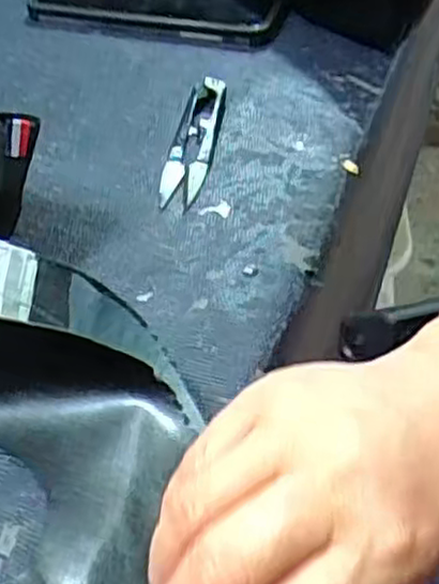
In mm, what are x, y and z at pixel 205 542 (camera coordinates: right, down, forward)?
(-4, 60, 189)

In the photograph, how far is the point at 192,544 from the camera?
0.19 m

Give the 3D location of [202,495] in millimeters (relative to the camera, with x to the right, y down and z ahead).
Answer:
(-4, 52, 198)

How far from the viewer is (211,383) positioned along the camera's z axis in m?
0.29

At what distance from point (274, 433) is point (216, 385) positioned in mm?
90

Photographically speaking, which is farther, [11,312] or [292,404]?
[11,312]

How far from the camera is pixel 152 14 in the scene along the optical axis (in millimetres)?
489

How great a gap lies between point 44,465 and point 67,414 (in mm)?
18

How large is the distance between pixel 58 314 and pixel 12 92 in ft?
0.74

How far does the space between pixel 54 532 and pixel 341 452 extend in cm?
10.2

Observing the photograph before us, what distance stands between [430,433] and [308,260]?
0.487 feet

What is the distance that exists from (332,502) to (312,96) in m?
0.29

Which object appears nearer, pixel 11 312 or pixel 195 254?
pixel 11 312

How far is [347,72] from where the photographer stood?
443 millimetres

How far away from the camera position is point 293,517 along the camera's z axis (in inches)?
7.26

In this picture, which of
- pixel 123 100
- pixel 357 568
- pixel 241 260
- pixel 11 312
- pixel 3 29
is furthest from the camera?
pixel 3 29

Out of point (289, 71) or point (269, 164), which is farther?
point (289, 71)

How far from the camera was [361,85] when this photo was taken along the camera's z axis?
43.9 cm

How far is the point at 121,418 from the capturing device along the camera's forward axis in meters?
0.26

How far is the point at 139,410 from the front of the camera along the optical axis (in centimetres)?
25.7

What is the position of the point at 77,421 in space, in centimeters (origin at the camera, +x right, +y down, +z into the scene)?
(-4.8, 4.4, 26.1)

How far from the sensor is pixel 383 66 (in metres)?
0.45

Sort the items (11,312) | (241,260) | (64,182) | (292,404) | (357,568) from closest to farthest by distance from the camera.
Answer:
(357,568)
(292,404)
(11,312)
(241,260)
(64,182)
